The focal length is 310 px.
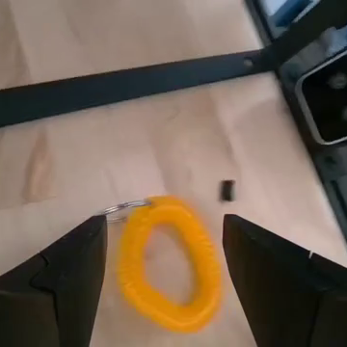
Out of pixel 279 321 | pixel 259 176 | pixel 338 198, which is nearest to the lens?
pixel 279 321

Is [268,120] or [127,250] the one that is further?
[268,120]

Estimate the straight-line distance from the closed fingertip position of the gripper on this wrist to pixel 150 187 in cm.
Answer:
3.1

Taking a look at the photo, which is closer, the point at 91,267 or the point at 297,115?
the point at 91,267

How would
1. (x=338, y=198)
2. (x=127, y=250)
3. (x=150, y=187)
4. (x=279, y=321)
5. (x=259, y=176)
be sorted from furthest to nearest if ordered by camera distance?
1. (x=338, y=198)
2. (x=259, y=176)
3. (x=150, y=187)
4. (x=127, y=250)
5. (x=279, y=321)

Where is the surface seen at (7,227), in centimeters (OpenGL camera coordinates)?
(-5.9, -1.9, -10.4)

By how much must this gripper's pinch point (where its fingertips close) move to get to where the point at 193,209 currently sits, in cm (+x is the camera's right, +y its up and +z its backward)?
(1.1, 0.4, -3.5)

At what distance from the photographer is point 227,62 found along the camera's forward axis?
182 millimetres

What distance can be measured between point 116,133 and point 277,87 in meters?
0.115

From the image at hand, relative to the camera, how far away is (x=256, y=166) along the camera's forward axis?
172 mm

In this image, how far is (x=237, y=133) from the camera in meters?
0.173

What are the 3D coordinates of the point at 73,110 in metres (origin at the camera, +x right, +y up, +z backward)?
(-0.042, 0.027, -0.129)

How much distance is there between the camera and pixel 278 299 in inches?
2.93

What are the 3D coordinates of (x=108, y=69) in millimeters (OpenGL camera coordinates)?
(-31, 48, -144)

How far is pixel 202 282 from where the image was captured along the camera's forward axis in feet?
0.434

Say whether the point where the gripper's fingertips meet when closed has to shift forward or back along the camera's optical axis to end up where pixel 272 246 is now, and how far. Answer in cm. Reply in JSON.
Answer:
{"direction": "back", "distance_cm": 2.8}

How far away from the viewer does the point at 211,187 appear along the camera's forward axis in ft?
0.504

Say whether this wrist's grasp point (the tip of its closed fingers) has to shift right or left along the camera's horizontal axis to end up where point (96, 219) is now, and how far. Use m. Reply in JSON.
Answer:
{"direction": "left", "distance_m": 0.023}

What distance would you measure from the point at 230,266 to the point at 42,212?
69mm

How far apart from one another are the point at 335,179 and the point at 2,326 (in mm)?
198

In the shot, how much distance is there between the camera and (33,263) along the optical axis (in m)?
0.067

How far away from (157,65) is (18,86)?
0.069 m

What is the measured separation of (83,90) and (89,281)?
0.281ft

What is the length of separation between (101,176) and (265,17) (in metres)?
0.162

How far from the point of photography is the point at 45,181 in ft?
0.378

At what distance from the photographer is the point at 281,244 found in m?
0.082

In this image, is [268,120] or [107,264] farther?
[268,120]
